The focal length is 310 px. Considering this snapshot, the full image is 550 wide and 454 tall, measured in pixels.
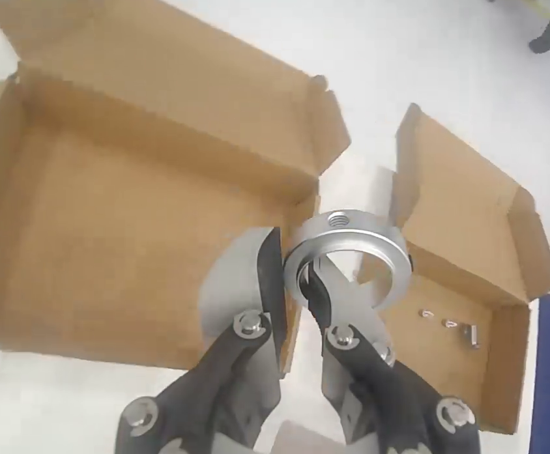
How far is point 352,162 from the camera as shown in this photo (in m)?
0.485

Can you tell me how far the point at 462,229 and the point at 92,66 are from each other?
54.1cm

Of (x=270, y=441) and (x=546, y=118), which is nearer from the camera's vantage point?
(x=270, y=441)

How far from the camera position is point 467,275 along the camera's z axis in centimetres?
45.1

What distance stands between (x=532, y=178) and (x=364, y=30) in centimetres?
139.4

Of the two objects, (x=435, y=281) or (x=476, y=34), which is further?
(x=476, y=34)

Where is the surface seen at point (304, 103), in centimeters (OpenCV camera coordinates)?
(4.9, -20.0, 52.3)

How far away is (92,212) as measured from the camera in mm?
345

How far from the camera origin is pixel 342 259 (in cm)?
44.4

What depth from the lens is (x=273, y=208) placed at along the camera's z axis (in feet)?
1.376

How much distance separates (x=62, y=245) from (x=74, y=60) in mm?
185

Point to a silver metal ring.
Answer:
(348, 256)

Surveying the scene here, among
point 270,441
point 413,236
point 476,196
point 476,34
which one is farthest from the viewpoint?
point 476,34

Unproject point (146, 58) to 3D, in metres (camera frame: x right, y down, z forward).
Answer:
(-0.153, -0.200, 0.396)

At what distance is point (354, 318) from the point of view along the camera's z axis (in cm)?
9.9

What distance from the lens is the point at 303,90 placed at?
1.766ft

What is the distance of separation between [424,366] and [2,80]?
0.610 m

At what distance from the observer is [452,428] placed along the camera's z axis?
64 millimetres
